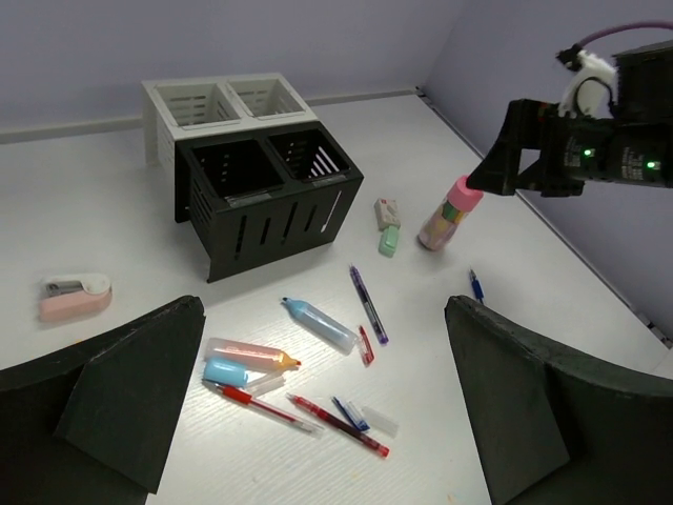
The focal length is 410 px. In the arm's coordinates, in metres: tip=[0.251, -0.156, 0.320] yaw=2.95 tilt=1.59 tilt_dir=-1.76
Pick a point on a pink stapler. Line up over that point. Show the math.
Pink stapler: at (80, 294)
Where the gripper would land: (237, 485)
Offset right in the image ≈ -0.185 m
Offset up in the image ≈ 0.158 m
Image right, in the arm's axes = (cos(yaw), sin(yaw)) = (cos(2.95), sin(2.95)) = (-0.982, 0.190)
Image up, in the arm's axes = (-sin(yaw), cos(yaw)) = (-0.190, -0.982)
Move = offset right × image right + offset up × image up = -0.185 × (-0.982, 0.190) + 0.158 × (-0.190, -0.982) = (0.152, -0.190) m
Goal = tip + move = (0.251, -0.156) + (0.152, -0.190) = (0.403, -0.346) m
Distance to move = √(0.152² + (-0.190)²) = 0.243 m
Lined up before the move (within 0.02 m)? 0.243 ≥ 0.02, so no
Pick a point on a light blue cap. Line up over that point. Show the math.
Light blue cap: at (225, 372)
Where the gripper would land: (237, 485)
Offset right in the image ≈ -0.028 m
Offset up in the image ≈ 0.099 m
Image right, in the arm's axes = (cos(yaw), sin(yaw)) = (cos(2.95), sin(2.95)) = (-0.982, 0.190)
Image up, in the arm's axes = (-sin(yaw), cos(yaw)) = (-0.190, -0.982)
Move = offset right × image right + offset up × image up = -0.028 × (-0.982, 0.190) + 0.099 × (-0.190, -0.982) = (0.009, -0.103) m
Goal = tip + move = (0.251, -0.156) + (0.009, -0.103) = (0.260, -0.259) m
Distance to move = √(0.009² + (-0.103)²) = 0.103 m
Lined up before the move (within 0.02 m)? 0.103 ≥ 0.02, so no
